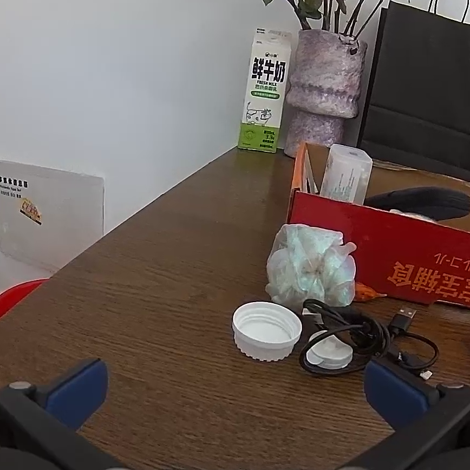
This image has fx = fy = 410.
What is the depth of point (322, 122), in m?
0.679
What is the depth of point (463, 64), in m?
0.565
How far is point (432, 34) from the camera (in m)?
0.566
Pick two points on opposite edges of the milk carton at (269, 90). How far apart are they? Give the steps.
True span ~ 7.1 cm
Edge pixels: (246, 87), (285, 93)
Span in pixels = sqrt((285 - 246)**2 + (93 - 87)**2) = 39 px
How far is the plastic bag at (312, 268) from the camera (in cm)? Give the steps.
True span ~ 5.8 cm
Edge pixels: (267, 266), (355, 270)
Span in pixels = sqrt((355 - 267)**2 + (270 - 266)**2) = 88 px
Depth = focal length * true span / span in pixels = 410 * 5.8 / 88 = 27.0 cm
